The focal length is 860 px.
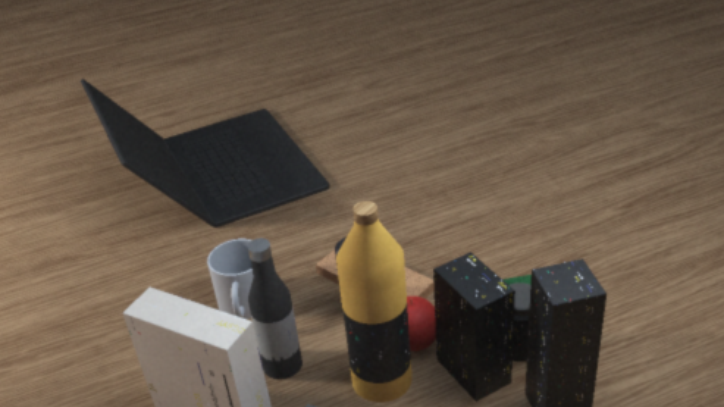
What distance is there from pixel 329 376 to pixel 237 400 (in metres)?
0.194

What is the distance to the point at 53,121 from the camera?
1957mm

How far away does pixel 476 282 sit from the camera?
44.56 inches

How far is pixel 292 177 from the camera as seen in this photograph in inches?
65.91

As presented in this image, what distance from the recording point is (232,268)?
1420mm

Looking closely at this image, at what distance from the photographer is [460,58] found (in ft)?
6.728

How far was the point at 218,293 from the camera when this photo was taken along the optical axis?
1.361 m

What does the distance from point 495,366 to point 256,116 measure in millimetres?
912

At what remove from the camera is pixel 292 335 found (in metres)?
1.230

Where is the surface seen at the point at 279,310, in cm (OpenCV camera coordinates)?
(-11.4, 14.9, 118.7)

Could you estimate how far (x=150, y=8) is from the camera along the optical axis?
2.445 meters

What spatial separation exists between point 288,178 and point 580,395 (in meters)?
0.763

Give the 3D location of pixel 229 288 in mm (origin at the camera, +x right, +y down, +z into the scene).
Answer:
(-206, 133, 1338)

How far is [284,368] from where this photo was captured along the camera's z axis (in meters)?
1.249

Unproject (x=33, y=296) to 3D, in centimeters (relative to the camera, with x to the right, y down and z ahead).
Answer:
(-55.9, 15.8, 146.5)

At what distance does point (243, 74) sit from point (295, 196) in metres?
0.560
